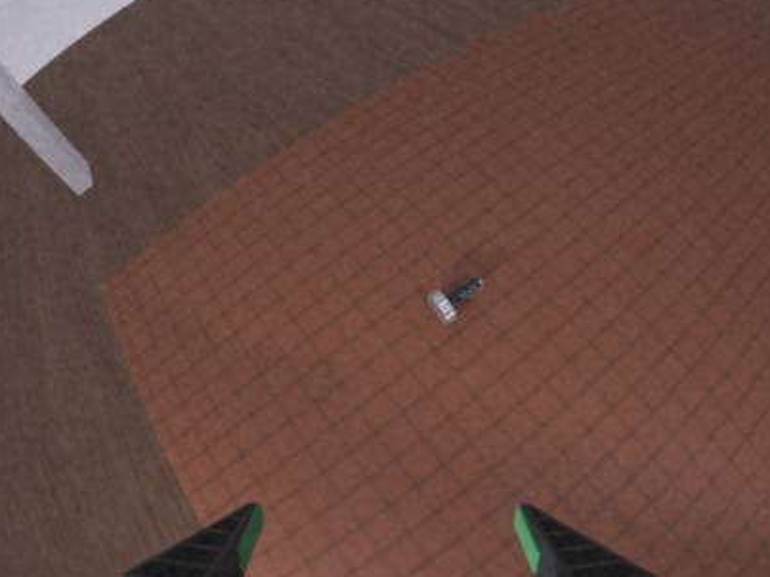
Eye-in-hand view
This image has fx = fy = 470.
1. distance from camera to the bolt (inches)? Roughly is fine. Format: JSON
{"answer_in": 12}
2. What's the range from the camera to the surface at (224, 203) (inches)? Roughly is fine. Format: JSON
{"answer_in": 16}
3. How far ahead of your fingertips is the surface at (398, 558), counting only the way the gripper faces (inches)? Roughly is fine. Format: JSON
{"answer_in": 5}
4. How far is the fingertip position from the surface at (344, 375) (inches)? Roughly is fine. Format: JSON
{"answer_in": 8}
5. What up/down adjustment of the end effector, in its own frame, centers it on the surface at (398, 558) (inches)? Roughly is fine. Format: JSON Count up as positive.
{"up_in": -5}
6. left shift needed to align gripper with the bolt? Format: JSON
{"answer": false}
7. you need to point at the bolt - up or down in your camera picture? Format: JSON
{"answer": "up"}
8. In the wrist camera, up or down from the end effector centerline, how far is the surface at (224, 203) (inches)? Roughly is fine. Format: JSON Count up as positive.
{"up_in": 4}
